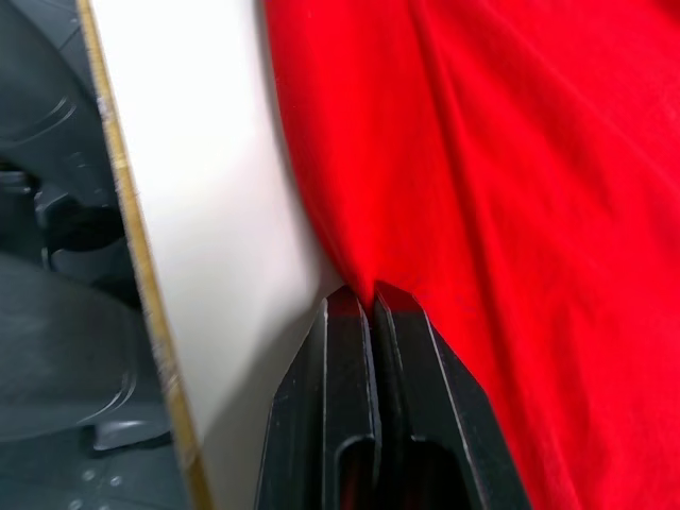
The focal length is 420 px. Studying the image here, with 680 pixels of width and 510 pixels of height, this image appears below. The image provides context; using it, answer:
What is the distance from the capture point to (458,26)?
0.429 feet

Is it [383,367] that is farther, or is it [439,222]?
[439,222]

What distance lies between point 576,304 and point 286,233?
78 millimetres

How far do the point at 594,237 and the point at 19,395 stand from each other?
0.252 m

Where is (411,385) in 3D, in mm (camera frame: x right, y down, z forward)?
(11, 20, 62)

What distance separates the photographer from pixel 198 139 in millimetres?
107

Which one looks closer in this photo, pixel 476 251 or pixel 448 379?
pixel 448 379

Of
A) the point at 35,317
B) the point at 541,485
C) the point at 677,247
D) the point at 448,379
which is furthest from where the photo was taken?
the point at 35,317

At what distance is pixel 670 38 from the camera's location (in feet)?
0.521

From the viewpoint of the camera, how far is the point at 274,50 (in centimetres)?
11.3

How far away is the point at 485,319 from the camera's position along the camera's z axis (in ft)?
0.334

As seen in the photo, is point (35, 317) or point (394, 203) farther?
point (35, 317)

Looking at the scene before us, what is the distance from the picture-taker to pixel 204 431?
3.24 inches

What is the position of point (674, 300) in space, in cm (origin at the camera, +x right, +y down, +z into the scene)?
(9.7, 1.3, 11.8)

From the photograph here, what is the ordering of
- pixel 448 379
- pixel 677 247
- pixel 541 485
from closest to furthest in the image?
pixel 448 379
pixel 541 485
pixel 677 247

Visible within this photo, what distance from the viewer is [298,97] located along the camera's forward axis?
0.107 meters

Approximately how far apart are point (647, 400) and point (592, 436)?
20mm

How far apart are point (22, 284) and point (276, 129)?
0.183 meters

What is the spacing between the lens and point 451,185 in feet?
0.367

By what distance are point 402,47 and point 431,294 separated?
7.6cm

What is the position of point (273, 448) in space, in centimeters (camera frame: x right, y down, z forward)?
(-0.9, 2.7, 5.6)

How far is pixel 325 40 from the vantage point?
0.115m

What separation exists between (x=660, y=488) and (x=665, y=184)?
88 millimetres
